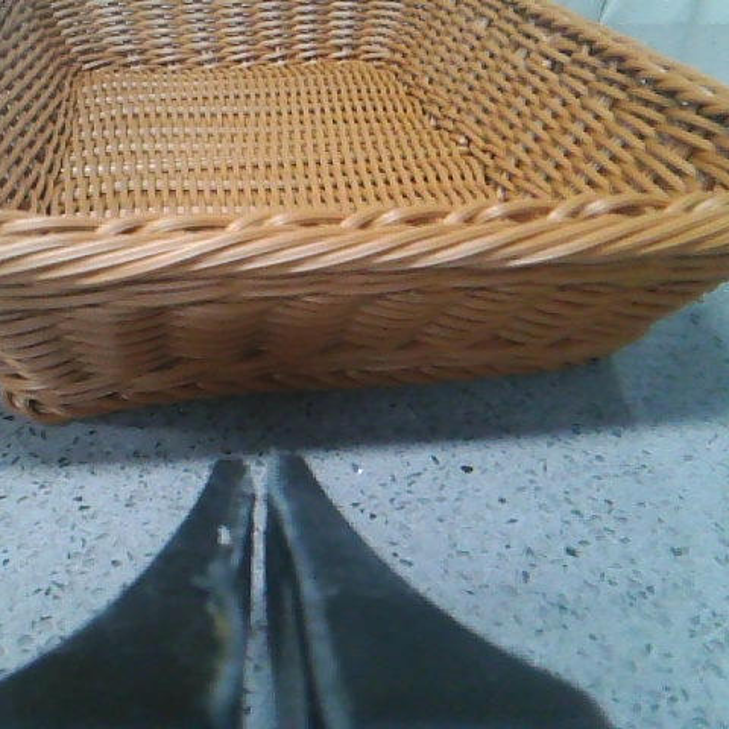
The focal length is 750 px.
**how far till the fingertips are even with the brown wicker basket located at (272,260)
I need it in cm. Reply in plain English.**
Ignoring sideways offset, the brown wicker basket located at (272,260) is ahead of the fingertips along the gripper's pointing direction by 4.6 centimeters.

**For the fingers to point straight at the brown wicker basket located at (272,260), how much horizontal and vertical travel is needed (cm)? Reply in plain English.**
The sideways and vertical offset from the gripper's axis to the brown wicker basket located at (272,260) is 0.4 centimeters to the right and 3.4 centimeters up.

